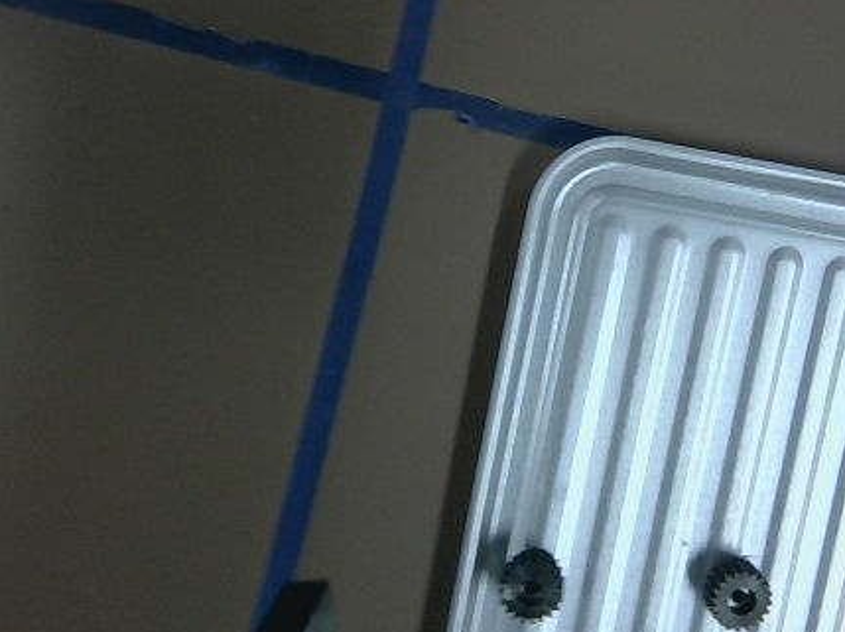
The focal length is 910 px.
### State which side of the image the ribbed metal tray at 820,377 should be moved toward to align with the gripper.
left

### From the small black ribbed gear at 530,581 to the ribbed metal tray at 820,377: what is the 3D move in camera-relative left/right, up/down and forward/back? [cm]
right by 9.9; up by 6.8; forward by 0.7

